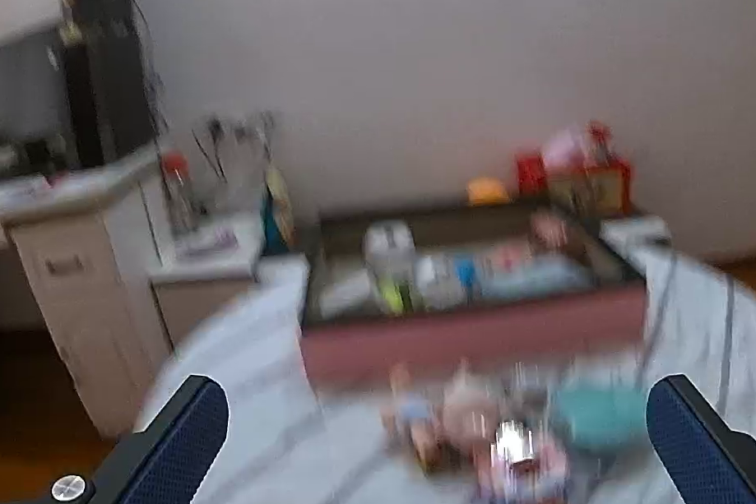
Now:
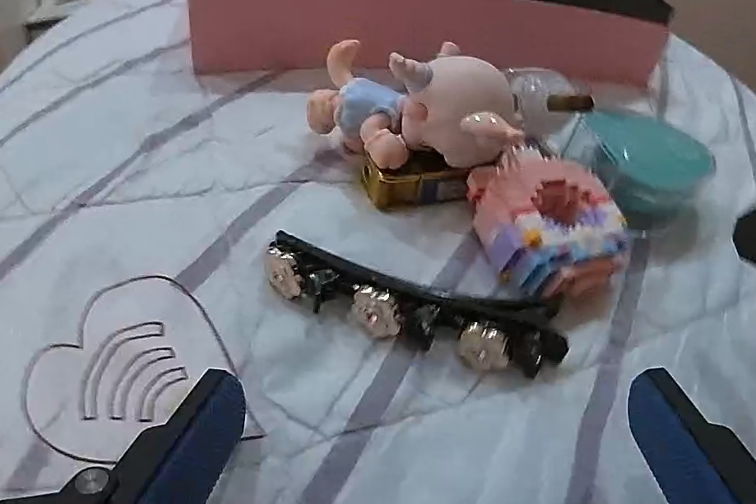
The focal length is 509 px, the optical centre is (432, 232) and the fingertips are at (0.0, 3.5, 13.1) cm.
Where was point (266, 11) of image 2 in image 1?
[350, 348]
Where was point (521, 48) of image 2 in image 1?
[525, 342]
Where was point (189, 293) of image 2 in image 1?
out of view
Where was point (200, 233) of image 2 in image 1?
[322, 492]
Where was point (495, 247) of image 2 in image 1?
[485, 500]
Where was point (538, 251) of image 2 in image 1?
[504, 503]
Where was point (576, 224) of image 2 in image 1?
[534, 482]
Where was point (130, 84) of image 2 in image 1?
[269, 398]
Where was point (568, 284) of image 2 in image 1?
out of view
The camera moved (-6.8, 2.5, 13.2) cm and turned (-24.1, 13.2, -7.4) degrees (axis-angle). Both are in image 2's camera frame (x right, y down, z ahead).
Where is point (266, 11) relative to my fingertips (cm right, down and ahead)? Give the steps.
In image 1: (350, 348)
Lens distortion: too large to triangulate
Depth ≈ 22.0 cm
Right of the camera ≈ -8.0 cm
Down from the camera ≈ -10.6 cm
From the fingertips = (right, down, depth) - fingertips = (-8.0, -10.6, 22.0) - (0.0, 3.5, 13.1) = (-8.0, -14.1, 8.9) cm
Between the fingers? no
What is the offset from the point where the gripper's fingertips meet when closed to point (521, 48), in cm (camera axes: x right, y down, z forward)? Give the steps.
In image 1: (525, 342)
Lens distortion: small
With the camera's turn undone = (525, 342) rotated by (24.1, -13.2, 7.4) degrees = (404, 128)
Parallax in x = 404 - 521 = -117 px
Pixels from centre = 404 - 432 = -28 px
Depth = (focal length × move right - pixels from centre × move ahead) / parallax = (509 × (-6.8) - (-28) × 13.2) / (-117) = (-3461.2 - (-369.6)) / (-117) = -3091.6 / (-117) = 26.4 cm
Right of the camera ≈ 4.9 cm
Down from the camera ≈ -10.1 cm
From the fingertips = (right, down, depth) - fingertips = (4.9, -10.1, 26.4) - (0.0, 3.5, 13.1) = (4.9, -13.6, 13.3) cm
Between the fingers? no
